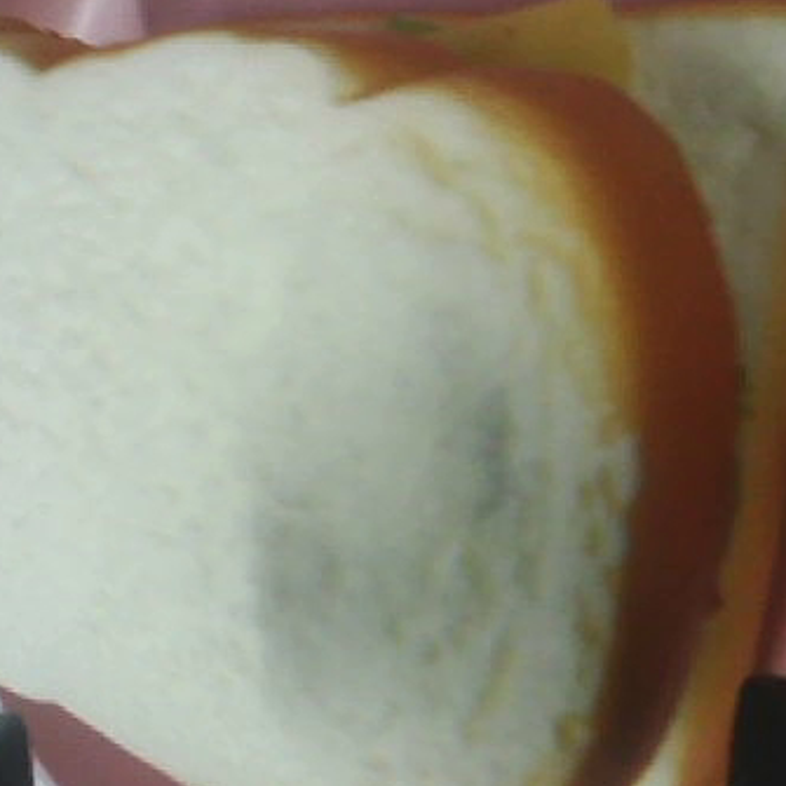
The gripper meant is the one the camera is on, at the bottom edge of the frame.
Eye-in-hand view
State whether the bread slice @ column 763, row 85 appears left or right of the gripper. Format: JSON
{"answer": "right"}
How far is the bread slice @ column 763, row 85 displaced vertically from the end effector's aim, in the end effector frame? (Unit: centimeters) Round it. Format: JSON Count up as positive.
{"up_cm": 7}
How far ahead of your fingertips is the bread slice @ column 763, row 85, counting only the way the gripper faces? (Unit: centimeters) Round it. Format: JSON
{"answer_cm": 3}
